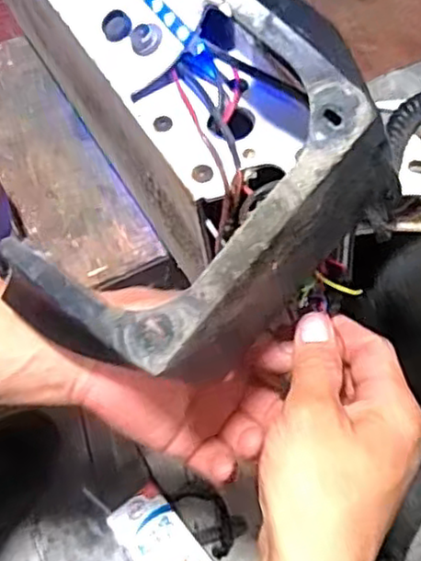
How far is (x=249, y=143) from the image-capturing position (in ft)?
1.173

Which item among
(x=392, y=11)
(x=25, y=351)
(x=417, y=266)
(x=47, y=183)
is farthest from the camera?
(x=417, y=266)

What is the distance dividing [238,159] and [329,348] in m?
0.112

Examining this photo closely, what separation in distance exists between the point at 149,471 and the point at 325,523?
53.0 centimetres

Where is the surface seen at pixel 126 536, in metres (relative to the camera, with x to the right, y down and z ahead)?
(-0.091, 0.270, 0.756)

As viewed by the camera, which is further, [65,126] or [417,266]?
[417,266]

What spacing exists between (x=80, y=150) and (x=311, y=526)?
1.310ft

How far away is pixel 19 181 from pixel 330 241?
1.047ft

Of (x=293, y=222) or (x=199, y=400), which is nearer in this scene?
(x=293, y=222)

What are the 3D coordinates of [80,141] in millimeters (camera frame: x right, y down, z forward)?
(-121, -130, 611)

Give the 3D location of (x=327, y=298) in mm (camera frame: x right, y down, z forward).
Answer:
(66, 9, 389)

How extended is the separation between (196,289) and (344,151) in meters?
0.089

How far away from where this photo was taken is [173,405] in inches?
16.36

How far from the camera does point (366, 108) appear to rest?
29.3 centimetres

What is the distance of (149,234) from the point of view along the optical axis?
1.797ft

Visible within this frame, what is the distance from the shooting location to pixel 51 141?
23.97 inches

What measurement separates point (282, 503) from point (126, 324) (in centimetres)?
11.0

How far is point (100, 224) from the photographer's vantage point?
0.553 meters

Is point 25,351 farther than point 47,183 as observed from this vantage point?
No

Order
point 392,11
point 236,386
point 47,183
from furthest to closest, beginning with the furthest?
1. point 392,11
2. point 47,183
3. point 236,386

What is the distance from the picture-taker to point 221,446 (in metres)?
0.428

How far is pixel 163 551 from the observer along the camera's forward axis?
0.746m

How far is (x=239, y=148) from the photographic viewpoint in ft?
1.166
